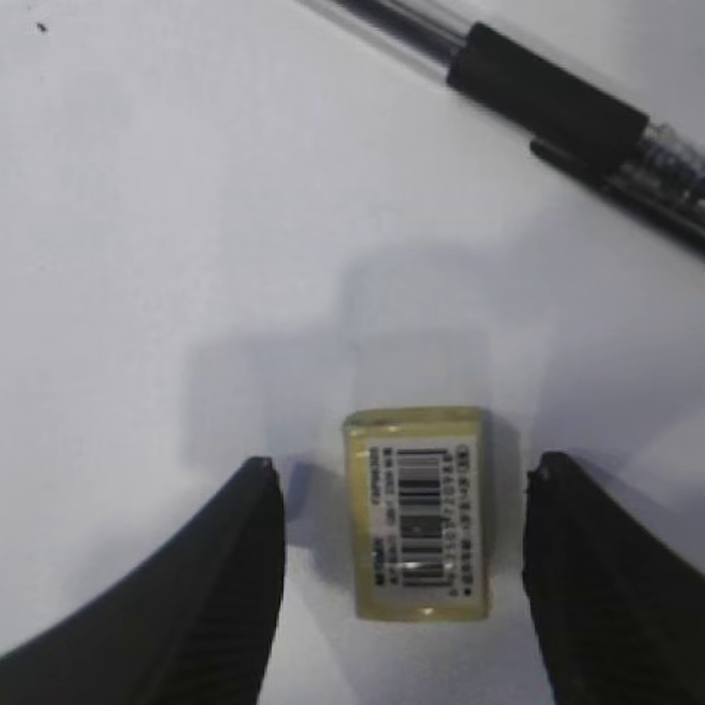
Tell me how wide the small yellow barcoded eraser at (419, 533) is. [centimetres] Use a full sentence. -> Width-wise, the small yellow barcoded eraser at (419, 533) comes in at 2.2 cm.
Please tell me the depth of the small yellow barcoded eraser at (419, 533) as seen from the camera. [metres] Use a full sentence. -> The small yellow barcoded eraser at (419, 533) is at a depth of 0.114 m.
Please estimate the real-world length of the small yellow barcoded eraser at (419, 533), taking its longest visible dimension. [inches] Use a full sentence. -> Measured end to end, the small yellow barcoded eraser at (419, 533) is approximately 1.3 in.
